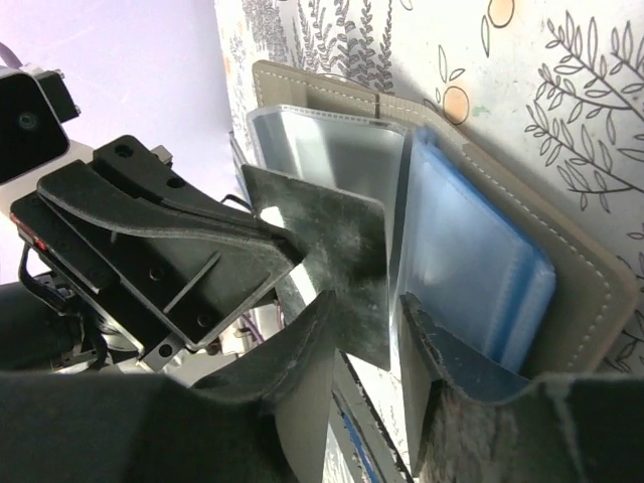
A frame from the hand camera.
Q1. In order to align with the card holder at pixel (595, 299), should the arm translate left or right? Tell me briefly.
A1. Right, judging by the image.

